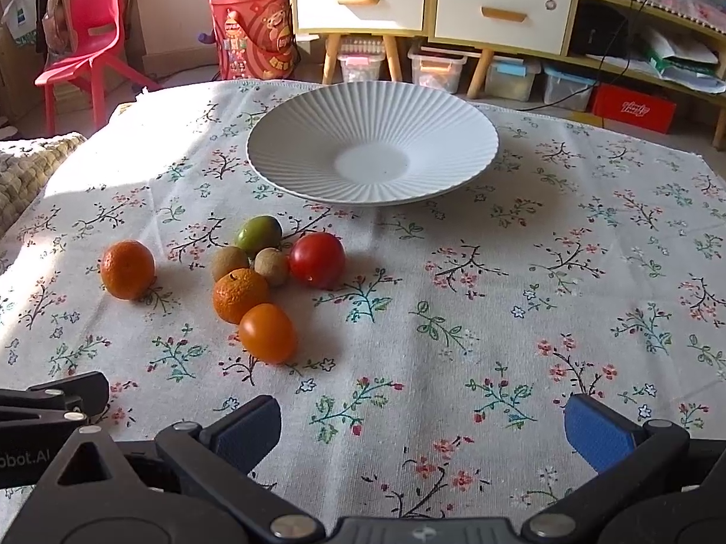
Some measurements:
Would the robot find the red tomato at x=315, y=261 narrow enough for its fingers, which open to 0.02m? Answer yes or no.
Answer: no
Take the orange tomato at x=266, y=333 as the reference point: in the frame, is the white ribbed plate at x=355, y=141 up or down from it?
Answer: up
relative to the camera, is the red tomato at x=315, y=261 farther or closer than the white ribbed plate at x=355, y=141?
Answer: closer
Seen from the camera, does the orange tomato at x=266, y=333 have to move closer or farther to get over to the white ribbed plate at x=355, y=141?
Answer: farther
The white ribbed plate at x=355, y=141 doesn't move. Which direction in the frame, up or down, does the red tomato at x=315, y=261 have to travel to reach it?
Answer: up
